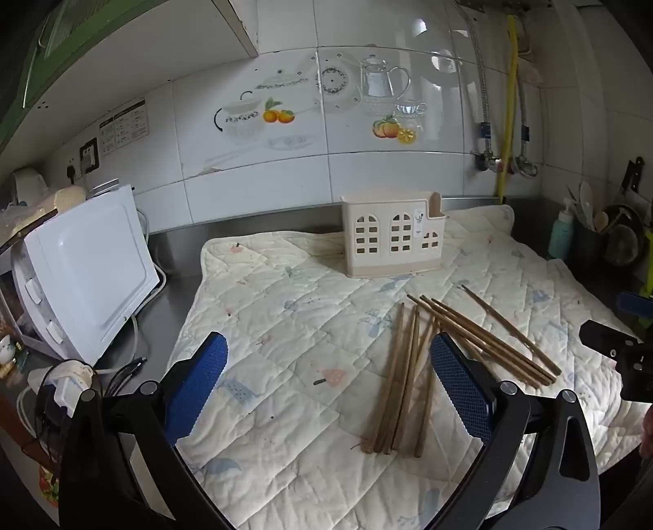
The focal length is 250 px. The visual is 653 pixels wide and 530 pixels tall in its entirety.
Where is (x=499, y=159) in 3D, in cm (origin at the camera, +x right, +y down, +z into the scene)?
(39.2, -23.9, 44.3)

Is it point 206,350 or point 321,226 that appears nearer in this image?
point 206,350

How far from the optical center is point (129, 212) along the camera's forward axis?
1.279ft

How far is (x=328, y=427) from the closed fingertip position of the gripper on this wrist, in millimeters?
148

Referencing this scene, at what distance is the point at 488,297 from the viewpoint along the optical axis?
36.4 cm

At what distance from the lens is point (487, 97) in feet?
1.42

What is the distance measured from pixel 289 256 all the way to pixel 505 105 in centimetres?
68.9

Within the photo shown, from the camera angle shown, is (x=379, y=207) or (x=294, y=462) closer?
(x=294, y=462)

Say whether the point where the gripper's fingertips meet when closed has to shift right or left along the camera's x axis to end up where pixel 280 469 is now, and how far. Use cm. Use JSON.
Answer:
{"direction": "left", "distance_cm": 4.3}

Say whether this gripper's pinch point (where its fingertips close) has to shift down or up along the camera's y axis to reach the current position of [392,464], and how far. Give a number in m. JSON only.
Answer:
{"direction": "down", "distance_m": 0.143}

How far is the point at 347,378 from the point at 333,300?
15.9 cm

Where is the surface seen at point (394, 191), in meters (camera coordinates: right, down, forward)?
(0.147, -0.163, 0.537)

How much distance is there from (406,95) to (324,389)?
566mm

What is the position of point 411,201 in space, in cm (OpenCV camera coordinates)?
(13.9, -10.5, 40.1)

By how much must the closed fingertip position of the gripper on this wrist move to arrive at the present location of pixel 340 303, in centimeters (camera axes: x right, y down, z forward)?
(1.8, 2.8, 27.1)

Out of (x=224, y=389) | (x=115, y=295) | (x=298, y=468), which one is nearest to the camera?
(x=298, y=468)

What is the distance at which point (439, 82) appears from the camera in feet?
1.39

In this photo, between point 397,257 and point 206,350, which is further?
point 397,257

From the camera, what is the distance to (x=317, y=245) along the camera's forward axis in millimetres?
530

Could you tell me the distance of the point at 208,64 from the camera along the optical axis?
1.148 ft

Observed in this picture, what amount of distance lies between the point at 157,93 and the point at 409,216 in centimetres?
61.5

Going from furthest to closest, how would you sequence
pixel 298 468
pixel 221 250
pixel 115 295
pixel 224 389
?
1. pixel 221 250
2. pixel 115 295
3. pixel 224 389
4. pixel 298 468

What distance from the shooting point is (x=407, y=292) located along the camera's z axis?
407mm

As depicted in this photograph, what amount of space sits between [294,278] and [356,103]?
1.261 feet

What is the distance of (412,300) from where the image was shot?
0.38 meters

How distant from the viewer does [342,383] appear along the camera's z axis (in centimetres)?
25.9

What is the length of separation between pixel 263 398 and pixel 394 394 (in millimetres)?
143
